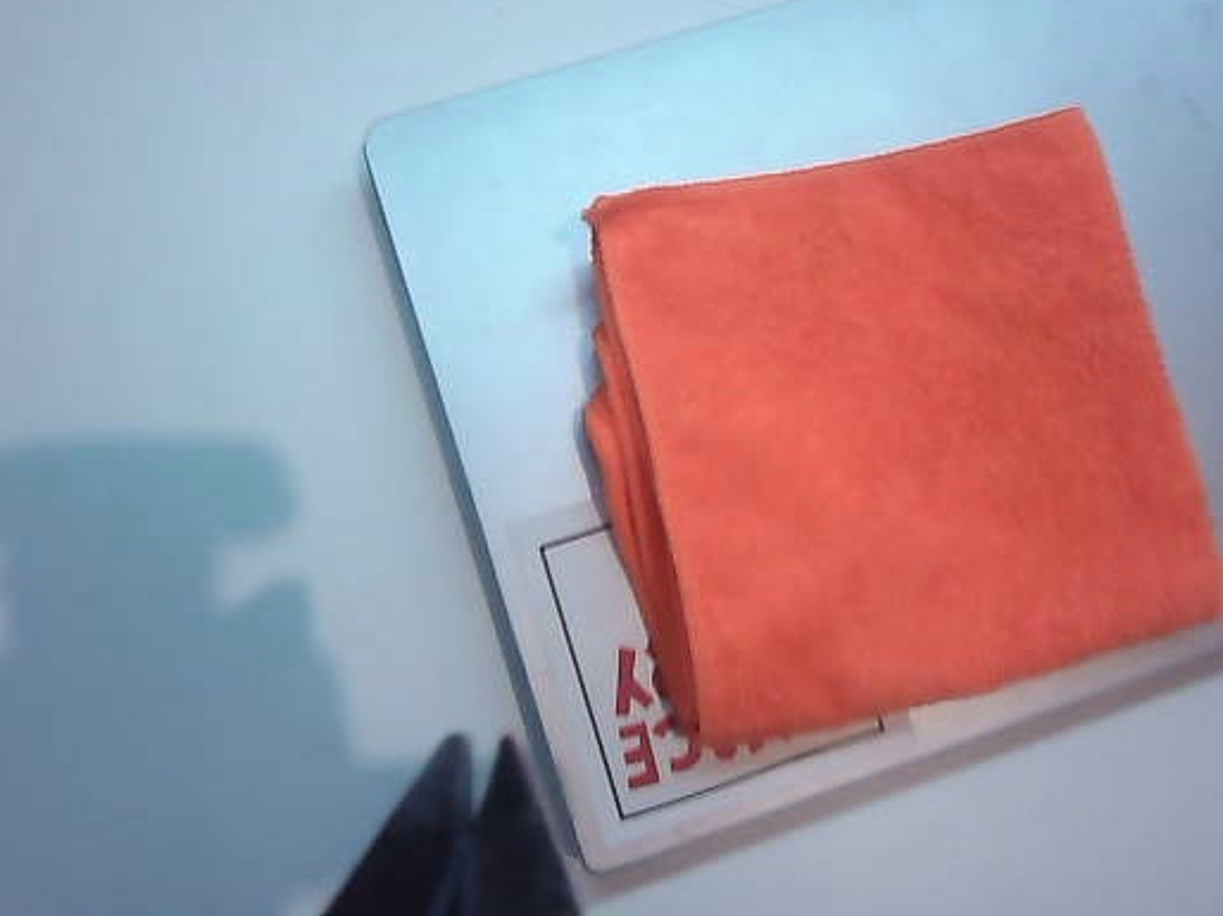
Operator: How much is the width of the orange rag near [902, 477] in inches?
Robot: 6.3 in
